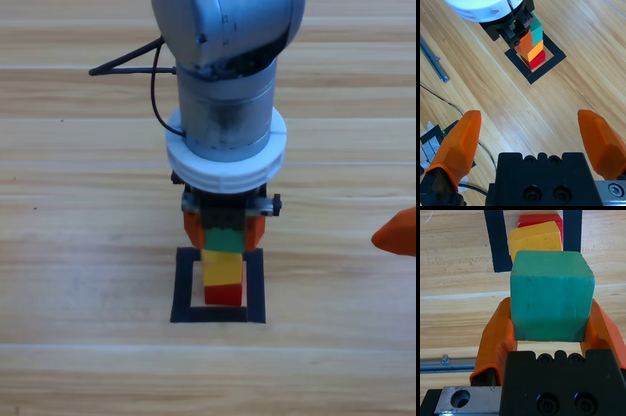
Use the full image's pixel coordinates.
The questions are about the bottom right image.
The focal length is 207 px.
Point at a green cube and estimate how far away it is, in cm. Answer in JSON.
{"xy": [551, 295], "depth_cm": 10.0}
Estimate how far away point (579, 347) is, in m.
0.305
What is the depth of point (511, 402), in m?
0.061
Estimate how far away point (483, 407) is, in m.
0.069
